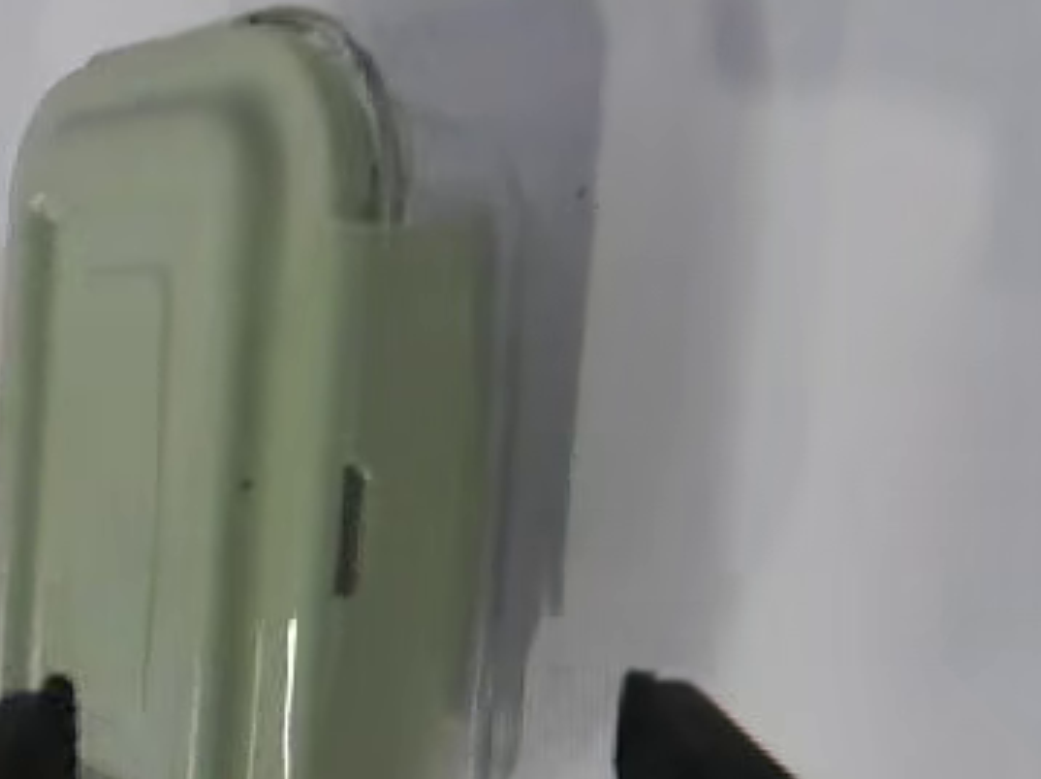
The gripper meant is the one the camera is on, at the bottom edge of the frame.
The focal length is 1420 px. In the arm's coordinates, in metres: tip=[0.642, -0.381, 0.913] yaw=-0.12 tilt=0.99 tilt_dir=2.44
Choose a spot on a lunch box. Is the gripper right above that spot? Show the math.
Lunch box: at (242, 513)
Going straight down, the gripper lands at: (948, 691)
Error right in the image ≈ -0.070 m
Error up in the image ≈ 0.024 m
Image right, in the arm's axes = (cos(yaw), sin(yaw)) = (cos(-0.12), sin(-0.12)) = (0.993, -0.120)
Image up, in the arm's axes = (-sin(yaw), cos(yaw)) = (0.120, 0.993)
Move = error right × image right + error up × image up = -0.070 × (0.993, -0.120) + 0.024 × (0.120, 0.993) = (-0.067, 0.032) m
Target = tip + move = (0.642, -0.381) + (-0.067, 0.032) = (0.575, -0.349) m
Length of the move = √((-0.067)² + 0.032²) = 0.074 m
Lined up (within 0.02 m)? 0.074 ≥ 0.02, so no
